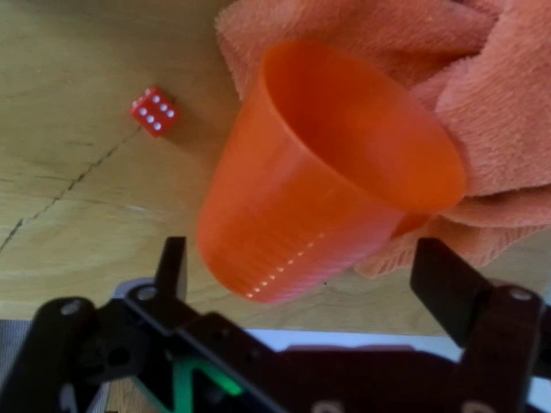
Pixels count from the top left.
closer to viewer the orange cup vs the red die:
the orange cup
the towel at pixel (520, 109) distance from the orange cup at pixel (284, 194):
8 cm
